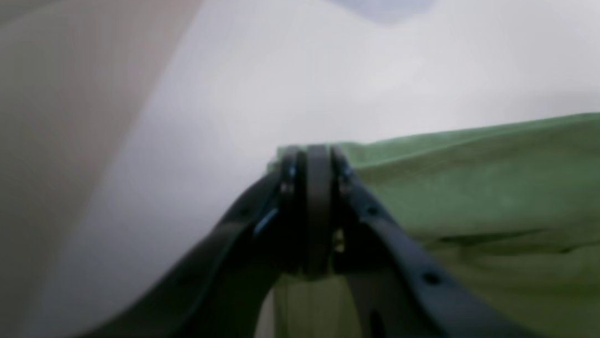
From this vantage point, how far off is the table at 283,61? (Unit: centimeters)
24.0 centimeters
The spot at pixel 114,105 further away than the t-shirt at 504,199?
yes
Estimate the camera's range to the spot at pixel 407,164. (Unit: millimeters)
196 millimeters
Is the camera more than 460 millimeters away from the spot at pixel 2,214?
no
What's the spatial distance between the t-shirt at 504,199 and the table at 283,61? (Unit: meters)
0.185 meters
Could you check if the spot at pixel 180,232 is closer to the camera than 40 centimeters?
yes
